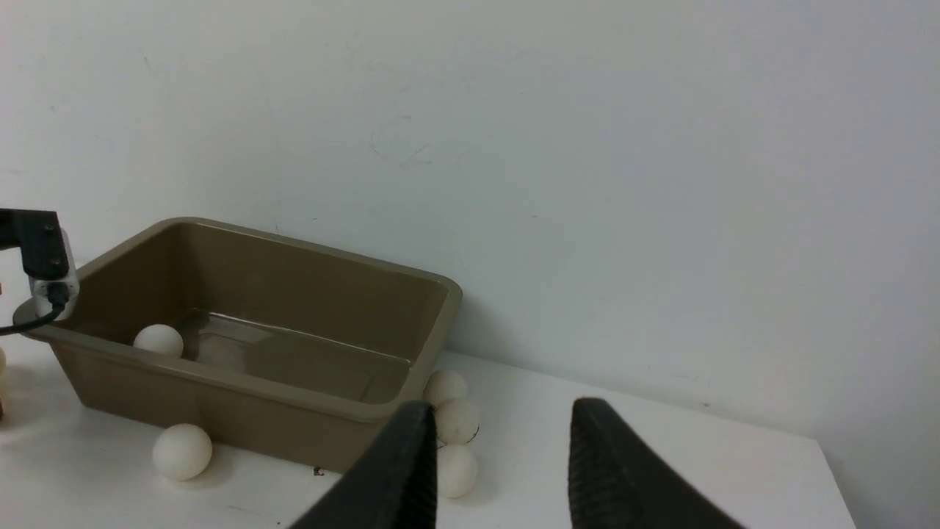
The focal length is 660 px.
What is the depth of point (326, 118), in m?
0.616
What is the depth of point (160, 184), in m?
0.678
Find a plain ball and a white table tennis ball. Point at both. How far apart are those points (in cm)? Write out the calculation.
Plain ball: at (458, 467), depth ~ 51.3 cm
White table tennis ball: at (184, 443), depth ~ 48.6 cm
Offset in the image plane ~ 19.9 cm
Depth offset = 51.3 - 48.6 = 2.7 cm
Straight-line distance = sqrt(offset in the image plane**2 + depth offset**2) = sqrt(19.9**2 + 2.7**2) = 20.1 cm
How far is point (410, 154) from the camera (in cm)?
62.0
